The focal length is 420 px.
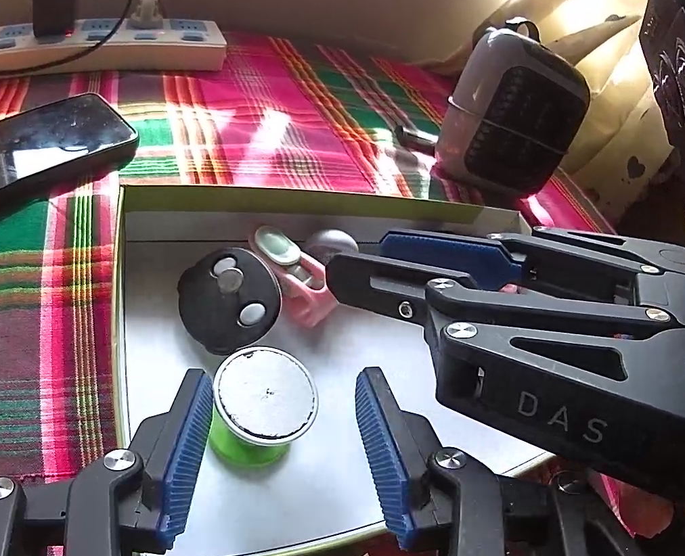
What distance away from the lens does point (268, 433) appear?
0.117m

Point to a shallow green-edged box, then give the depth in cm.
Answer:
(141, 287), 16.5 cm

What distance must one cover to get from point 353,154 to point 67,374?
0.790 feet

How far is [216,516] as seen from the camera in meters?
0.122

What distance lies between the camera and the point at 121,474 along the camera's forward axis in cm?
6.8

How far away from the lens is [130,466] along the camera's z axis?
0.070 meters

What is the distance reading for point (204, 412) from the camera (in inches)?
4.09

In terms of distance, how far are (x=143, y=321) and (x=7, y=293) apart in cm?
6.6

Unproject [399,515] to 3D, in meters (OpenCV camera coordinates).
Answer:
(0.013, 0.047, 0.073)

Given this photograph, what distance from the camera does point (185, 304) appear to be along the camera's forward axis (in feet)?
0.526

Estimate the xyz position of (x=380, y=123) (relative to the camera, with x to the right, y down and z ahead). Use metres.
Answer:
(0.037, -0.139, 0.358)

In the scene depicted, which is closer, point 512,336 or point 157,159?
point 512,336

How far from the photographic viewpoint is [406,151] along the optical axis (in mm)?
333

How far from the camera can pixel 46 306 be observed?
0.143m

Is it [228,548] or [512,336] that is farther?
[228,548]

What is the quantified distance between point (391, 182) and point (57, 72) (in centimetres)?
28.2

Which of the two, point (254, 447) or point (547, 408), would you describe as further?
point (254, 447)

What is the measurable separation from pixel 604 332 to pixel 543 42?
600 mm
